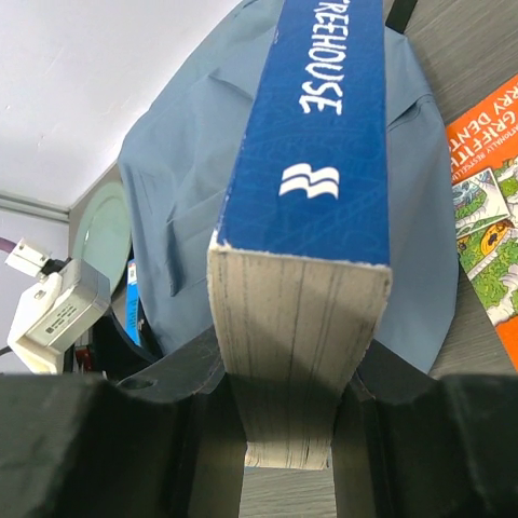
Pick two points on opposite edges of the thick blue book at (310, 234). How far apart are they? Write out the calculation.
Real size ≈ 2.4 cm
Opposite edges: (215, 234), (389, 234)
Apparent size = 389 − 215 = 174 px
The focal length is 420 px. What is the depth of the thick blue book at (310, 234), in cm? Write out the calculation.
Distance = focal length × real size ÷ apparent size = 420 × 2.4 ÷ 174 = 5.8 cm
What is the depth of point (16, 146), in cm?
72.7
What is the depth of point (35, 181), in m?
0.822
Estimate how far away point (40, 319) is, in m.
0.225
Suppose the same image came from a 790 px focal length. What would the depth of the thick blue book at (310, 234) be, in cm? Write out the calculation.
Distance = focal length × real size ÷ apparent size = 790 × 2.4 ÷ 174 = 10.9 cm
